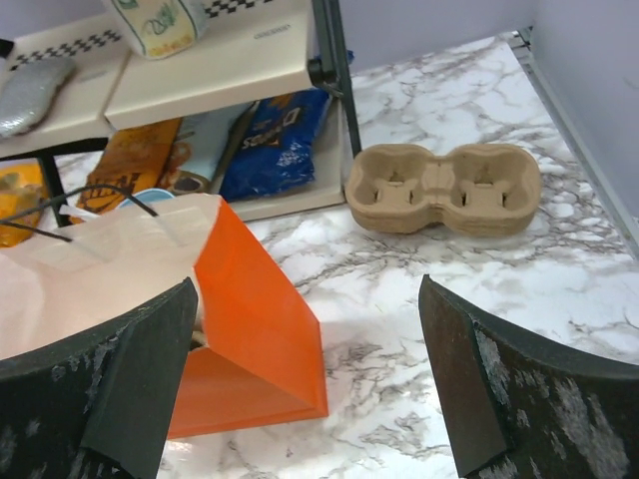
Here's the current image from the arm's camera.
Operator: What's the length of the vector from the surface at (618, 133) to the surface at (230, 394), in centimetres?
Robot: Approx. 54.9 centimetres
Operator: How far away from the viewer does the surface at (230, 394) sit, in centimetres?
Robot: Approx. 31.2 centimetres
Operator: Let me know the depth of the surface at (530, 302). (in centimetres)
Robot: Approx. 44.0 centimetres
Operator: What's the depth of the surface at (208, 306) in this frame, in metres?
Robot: Approx. 0.232 metres
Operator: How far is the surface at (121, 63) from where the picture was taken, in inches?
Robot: Approx. 18.8 inches
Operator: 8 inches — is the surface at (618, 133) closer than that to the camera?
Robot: No
